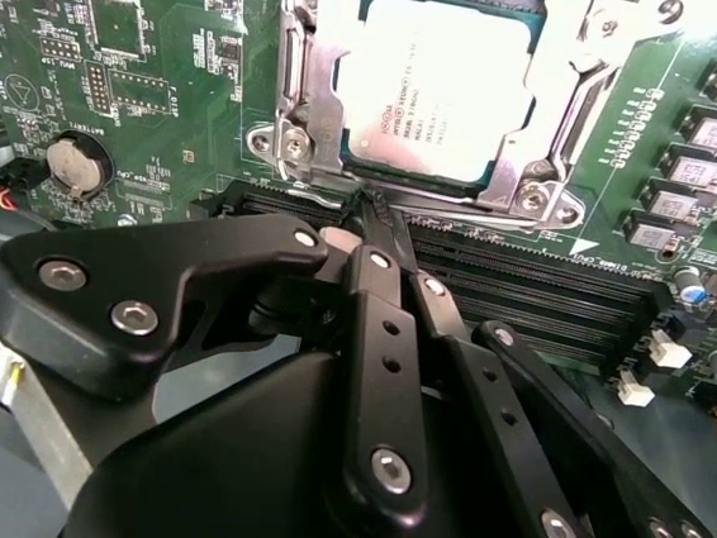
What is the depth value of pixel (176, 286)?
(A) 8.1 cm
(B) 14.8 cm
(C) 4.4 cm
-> (A)
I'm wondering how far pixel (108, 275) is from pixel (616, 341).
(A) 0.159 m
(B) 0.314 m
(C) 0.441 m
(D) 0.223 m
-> (A)
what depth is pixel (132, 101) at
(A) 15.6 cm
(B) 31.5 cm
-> (A)
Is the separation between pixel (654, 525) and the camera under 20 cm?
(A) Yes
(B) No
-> (A)
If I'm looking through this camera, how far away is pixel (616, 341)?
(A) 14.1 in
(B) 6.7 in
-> (B)
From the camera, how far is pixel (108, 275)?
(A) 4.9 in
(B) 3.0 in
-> (B)
